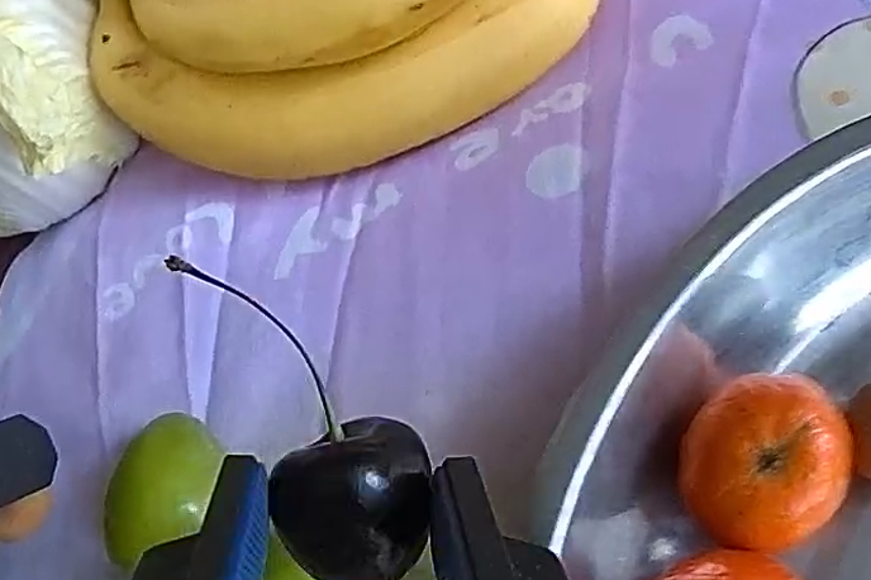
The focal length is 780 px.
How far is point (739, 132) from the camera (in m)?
0.187
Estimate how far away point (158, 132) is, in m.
0.252
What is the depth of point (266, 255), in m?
0.247
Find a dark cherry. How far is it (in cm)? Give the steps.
Location: (350, 503)
Opposite edges: (286, 547), (431, 472)
Span in the image = √((431 - 286)² + (547 - 472)²) = 163 px
True span ≈ 2.7 cm
Distance = focal length · true span / span in the image = 780 · 2.7 / 163 = 12.9 cm
